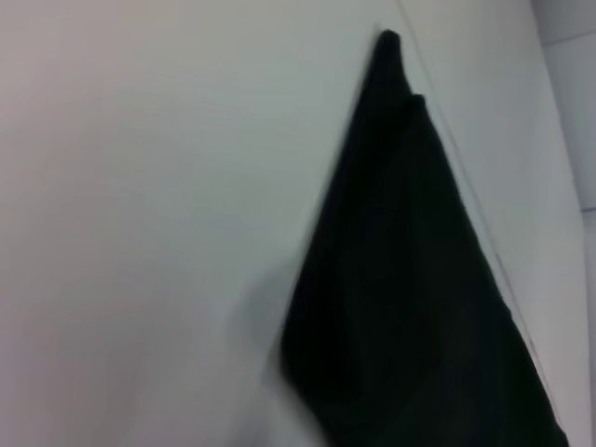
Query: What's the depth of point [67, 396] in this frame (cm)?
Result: I'd estimate 13.0 cm.
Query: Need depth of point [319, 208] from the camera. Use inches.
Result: Roughly 9.5 in from the viewpoint.
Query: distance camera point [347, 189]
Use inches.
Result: The camera is 10.0 in from point [347, 189].
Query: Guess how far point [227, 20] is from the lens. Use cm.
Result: Its depth is about 20.2 cm.
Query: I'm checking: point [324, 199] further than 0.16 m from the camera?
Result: yep
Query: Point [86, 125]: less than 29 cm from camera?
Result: yep
